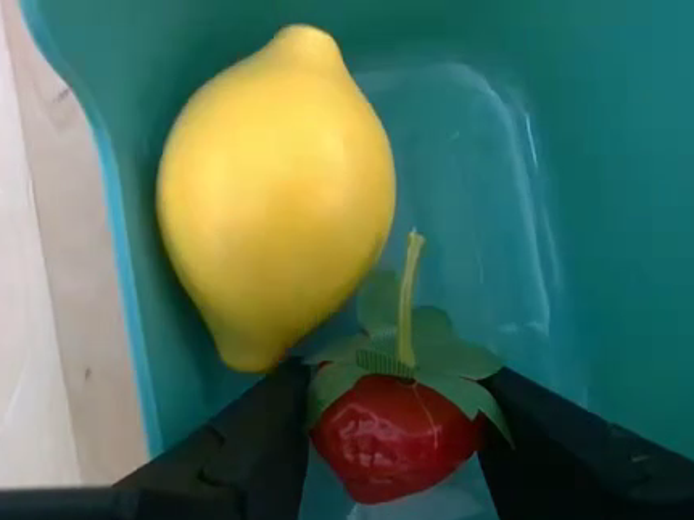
Prompt: If this photo is mirrored horizontally, which side of the yellow lemon will the red toy strawberry @ (401, 403) be on, right or left?
[A] left
[B] right
Response: A

Prompt: If the red toy strawberry @ (401, 403) were shoved straight toward the yellow lemon, which way would it slide in the camera's view, left or right?
[A] right
[B] left
Response: B

Prompt: If you slide a sheet of paper down over the printed photo from its top edge, which of the red toy strawberry @ (401, 403) or the yellow lemon gets hidden first?
[A] the red toy strawberry
[B] the yellow lemon
Response: B

Prompt: After mirroring the image left-to-right, which would appear higher, the yellow lemon or the red toy strawberry @ (401, 403)?
[A] the red toy strawberry
[B] the yellow lemon
Response: B

